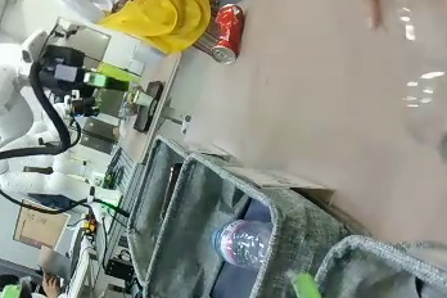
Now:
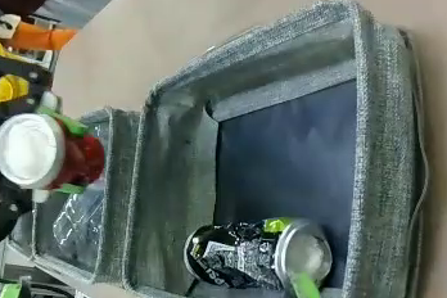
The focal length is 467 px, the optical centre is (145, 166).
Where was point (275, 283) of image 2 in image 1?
out of view
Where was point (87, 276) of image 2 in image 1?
out of view
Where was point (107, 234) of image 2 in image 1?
out of view
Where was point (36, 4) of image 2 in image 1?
out of view
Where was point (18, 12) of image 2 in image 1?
out of view
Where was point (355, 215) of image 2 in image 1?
out of view
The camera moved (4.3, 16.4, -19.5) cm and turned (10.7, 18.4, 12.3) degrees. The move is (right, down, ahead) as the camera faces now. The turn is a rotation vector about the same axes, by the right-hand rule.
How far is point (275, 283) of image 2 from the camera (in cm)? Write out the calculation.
In image 1: out of view, so can't triangulate
Depth ≈ 34.2 cm
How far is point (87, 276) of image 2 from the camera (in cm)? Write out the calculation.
In image 1: out of view, so can't triangulate
Depth ≈ 56.4 cm
